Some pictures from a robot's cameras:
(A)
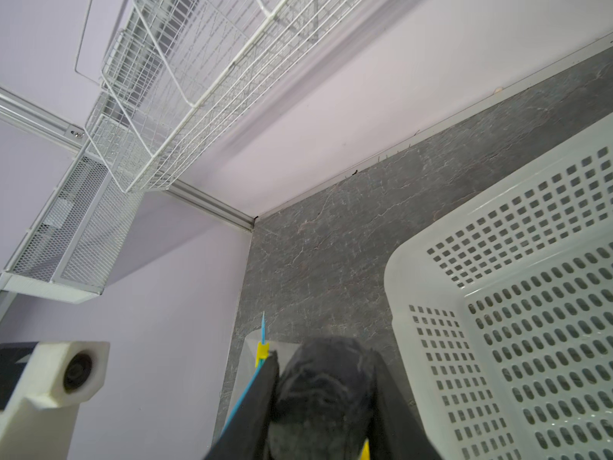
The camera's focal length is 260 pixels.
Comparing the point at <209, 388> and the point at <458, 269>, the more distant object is the point at <209, 388>.
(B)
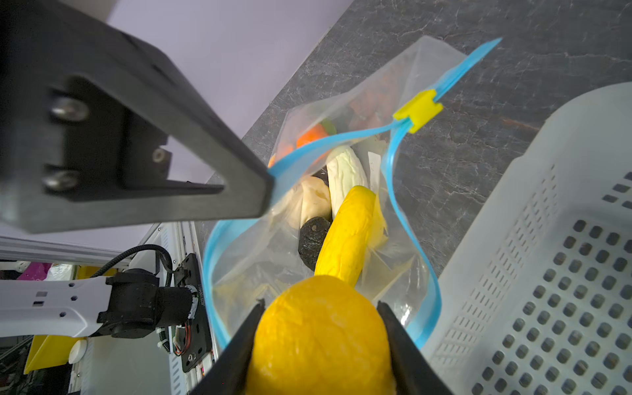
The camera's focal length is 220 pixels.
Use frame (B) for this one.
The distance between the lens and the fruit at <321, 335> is 62 mm.
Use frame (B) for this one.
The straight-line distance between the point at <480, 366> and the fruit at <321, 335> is 226 mm.
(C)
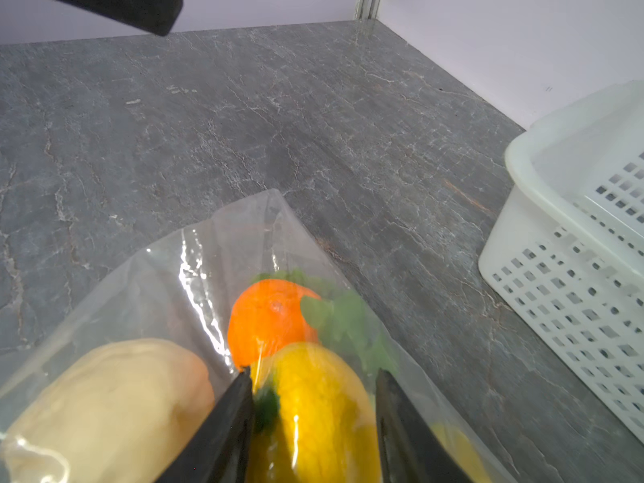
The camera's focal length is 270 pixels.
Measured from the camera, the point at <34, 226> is 204 mm away.
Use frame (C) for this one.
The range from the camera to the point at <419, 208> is 276 mm.
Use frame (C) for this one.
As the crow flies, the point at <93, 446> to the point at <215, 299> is 101 mm.
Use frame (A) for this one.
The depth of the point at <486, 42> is 319 mm.
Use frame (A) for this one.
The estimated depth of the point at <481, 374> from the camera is 251 mm.
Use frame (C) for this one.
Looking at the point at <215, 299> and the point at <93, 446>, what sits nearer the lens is the point at <93, 446>.
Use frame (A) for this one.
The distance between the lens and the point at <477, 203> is 223 mm.
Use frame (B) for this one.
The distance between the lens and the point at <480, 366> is 199 mm.
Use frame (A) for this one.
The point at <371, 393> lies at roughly 74 mm from the camera.
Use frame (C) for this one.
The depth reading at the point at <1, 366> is 156 mm.
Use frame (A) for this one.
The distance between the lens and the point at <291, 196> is 667 mm.
